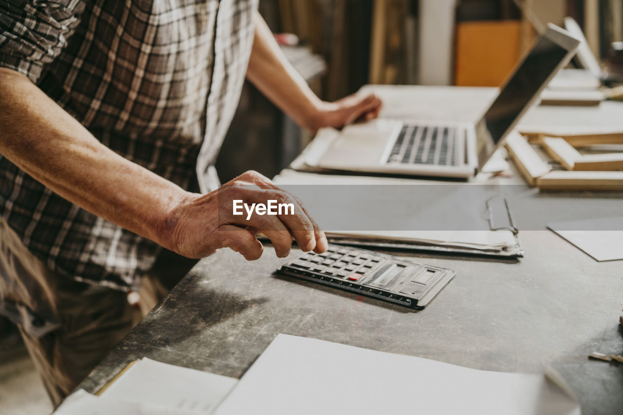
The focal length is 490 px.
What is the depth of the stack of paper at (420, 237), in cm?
77.2
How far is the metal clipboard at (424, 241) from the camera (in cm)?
76.2
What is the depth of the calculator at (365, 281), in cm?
68.1
